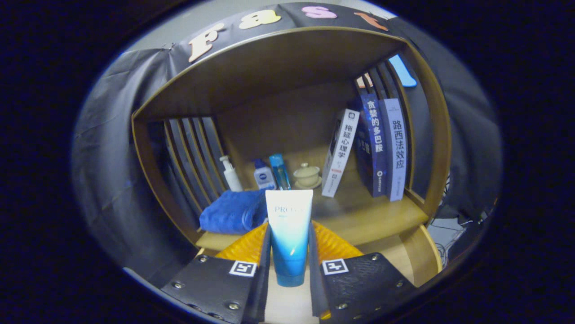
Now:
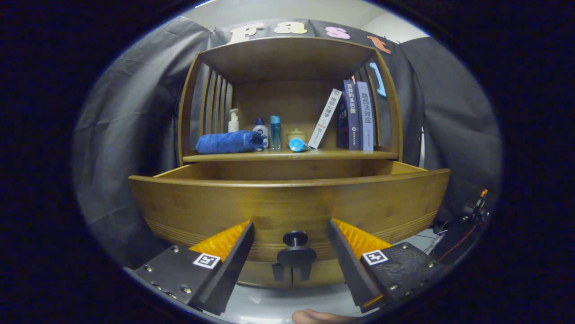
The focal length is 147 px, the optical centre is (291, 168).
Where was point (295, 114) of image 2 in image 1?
[299, 138]
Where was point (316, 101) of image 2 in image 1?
[323, 114]
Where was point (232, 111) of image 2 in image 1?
[224, 159]
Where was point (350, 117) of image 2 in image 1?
[374, 157]
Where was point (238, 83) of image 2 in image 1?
[218, 112]
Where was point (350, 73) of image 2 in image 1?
[363, 69]
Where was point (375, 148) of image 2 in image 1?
[405, 195]
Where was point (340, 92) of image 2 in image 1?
[357, 114]
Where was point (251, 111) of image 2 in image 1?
[244, 143]
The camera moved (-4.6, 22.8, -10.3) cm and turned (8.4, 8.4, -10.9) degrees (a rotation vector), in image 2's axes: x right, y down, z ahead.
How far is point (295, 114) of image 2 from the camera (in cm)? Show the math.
In image 1: (299, 138)
Lens distortion: too large to triangulate
Depth ~ 59.9 cm
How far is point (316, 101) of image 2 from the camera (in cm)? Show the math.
In image 1: (323, 114)
Lens distortion: too large to triangulate
Depth ~ 58.9 cm
